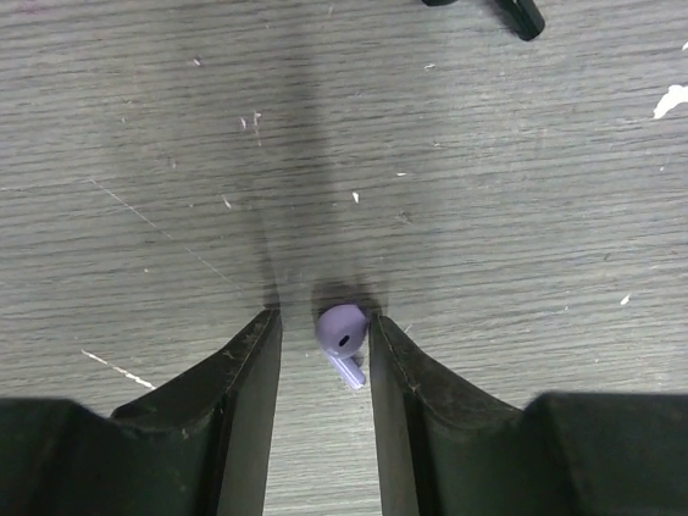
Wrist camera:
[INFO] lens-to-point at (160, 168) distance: 122 mm
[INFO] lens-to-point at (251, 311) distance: 147 mm
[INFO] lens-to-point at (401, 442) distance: 82 mm
